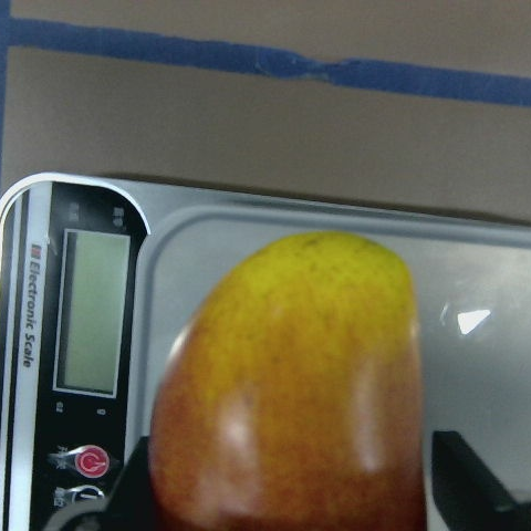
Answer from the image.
Input: How far into the scene is the scale at column 104, row 264, counting from the camera? Reply in plain English.
Output: It's roughly 0.164 m from the lens.
Input: What's the planar correction from the current tool axis to the scale at column 104, row 264? Reply in plain English.
Output: Move 0.061 m to the left and 0.057 m up to align with the scale at column 104, row 264.
